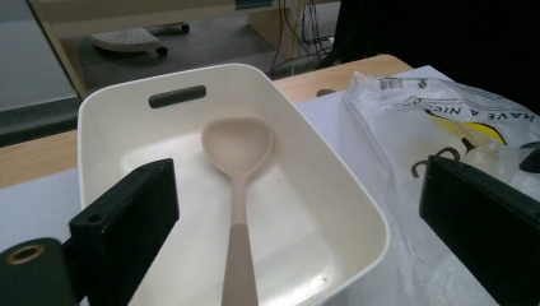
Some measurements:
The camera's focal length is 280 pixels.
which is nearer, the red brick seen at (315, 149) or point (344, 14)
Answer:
no red brick visible
Estimate how far from the lens the spoon seen at (236, 145) is.
Answer:
0.35 meters
